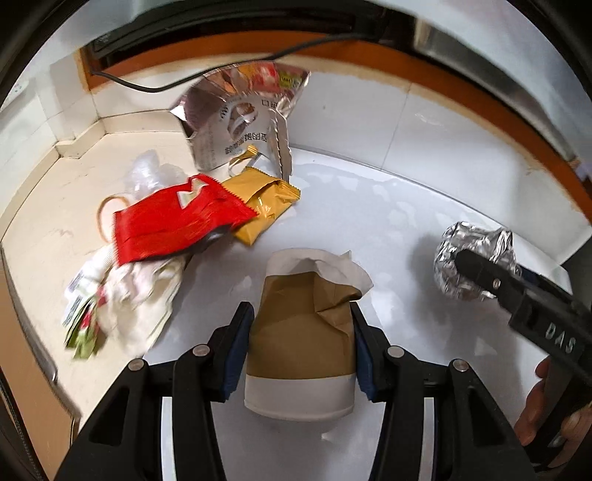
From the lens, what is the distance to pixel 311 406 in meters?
0.08

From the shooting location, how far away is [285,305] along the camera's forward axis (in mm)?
101

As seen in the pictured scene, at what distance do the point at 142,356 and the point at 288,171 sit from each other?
0.19m

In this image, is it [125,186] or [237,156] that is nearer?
[125,186]

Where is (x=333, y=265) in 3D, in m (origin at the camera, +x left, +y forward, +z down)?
(-0.017, 0.098, 0.006)

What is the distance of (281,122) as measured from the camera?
0.15 m

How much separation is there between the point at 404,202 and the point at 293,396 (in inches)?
8.55

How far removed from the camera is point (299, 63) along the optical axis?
0.555 feet

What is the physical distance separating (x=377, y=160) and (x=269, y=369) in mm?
242

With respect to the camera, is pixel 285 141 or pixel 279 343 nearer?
pixel 279 343

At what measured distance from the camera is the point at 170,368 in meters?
0.07

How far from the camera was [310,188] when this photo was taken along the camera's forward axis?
0.22 m

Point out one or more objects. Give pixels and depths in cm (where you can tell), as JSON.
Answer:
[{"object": "clear plastic bag", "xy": [147, 173]}, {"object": "white table", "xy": [389, 221], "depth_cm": 20.7}, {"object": "foil", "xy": [448, 258], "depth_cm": 13.6}, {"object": "red snack packet", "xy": [173, 221], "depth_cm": 14.3}, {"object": "crumpled paper cup", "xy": [303, 333], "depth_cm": 9.5}, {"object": "yellow packet", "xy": [265, 204], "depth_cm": 18.2}]

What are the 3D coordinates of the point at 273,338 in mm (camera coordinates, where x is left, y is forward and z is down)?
(9, 96, 39)

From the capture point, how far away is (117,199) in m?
0.15

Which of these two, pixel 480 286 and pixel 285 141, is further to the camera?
pixel 285 141

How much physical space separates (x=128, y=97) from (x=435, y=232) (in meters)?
0.49

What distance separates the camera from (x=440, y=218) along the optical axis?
8.53 inches
